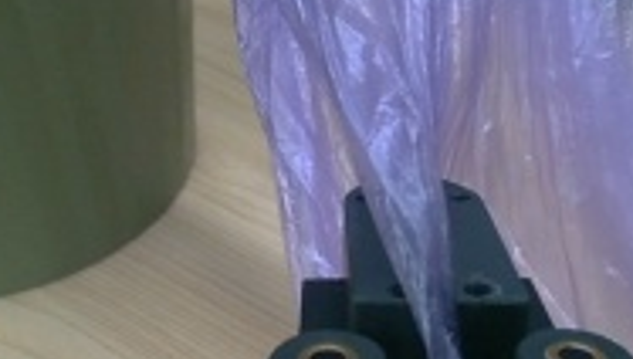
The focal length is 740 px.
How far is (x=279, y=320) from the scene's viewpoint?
0.846 feet

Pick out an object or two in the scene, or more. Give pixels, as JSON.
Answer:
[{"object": "bag", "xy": [509, 28]}]

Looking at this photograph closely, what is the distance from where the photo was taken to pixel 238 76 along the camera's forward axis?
376 mm

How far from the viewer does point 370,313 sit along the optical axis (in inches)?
3.10

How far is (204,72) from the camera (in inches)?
14.88

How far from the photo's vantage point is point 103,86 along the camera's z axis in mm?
233

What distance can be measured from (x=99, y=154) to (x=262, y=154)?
0.306 feet

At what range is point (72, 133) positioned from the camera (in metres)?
0.235

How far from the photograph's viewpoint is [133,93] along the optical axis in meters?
0.246

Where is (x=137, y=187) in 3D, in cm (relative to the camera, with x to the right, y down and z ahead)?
(-6.6, 0.3, 27.3)

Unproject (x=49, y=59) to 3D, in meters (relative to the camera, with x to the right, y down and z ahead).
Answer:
(-0.076, -0.034, 0.213)

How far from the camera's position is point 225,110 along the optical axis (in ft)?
1.157
